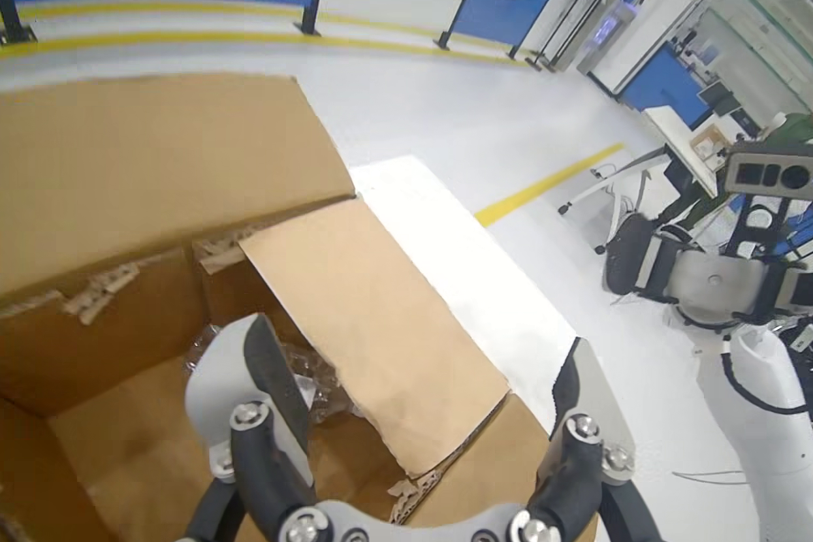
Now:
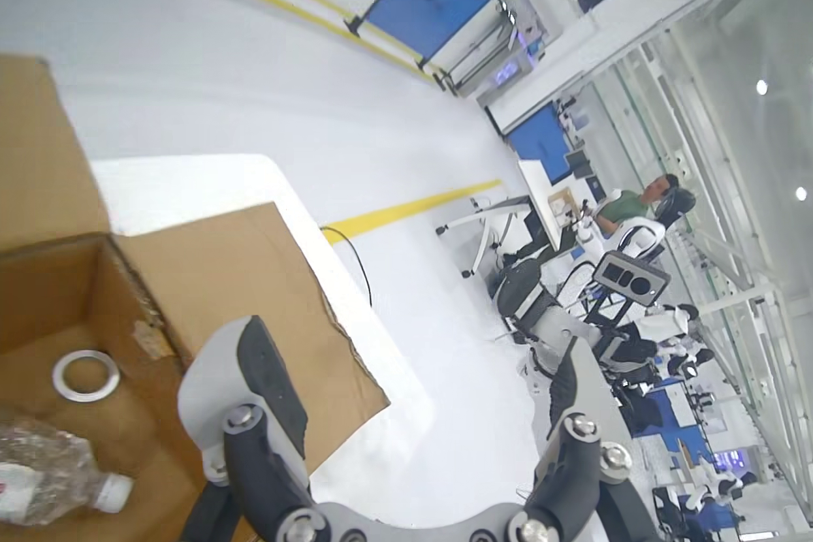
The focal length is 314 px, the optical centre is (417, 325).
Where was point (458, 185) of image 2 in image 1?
[574, 159]
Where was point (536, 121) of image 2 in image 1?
[652, 68]
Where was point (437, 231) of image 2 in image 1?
[560, 211]
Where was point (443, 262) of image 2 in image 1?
[572, 242]
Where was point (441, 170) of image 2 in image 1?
[553, 149]
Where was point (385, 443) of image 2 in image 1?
hidden
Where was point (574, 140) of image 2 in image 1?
[706, 75]
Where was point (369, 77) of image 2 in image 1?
[465, 83]
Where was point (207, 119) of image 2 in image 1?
[344, 160]
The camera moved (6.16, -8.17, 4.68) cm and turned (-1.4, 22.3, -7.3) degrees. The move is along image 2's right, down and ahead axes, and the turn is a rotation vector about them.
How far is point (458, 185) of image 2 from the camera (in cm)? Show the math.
In image 1: (574, 159)
Lens distortion: small
With the camera's turn undone = (574, 159) rotated by (1.4, -22.3, 7.3) degrees = (459, 181)
Shift in y = 181 − 185 = -4 px, too small to triangulate
Estimated depth ≈ 319.9 cm
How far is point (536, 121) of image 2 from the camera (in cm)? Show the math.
In image 1: (652, 68)
Lens distortion: too large to triangulate
Estimated depth ≈ 502.2 cm
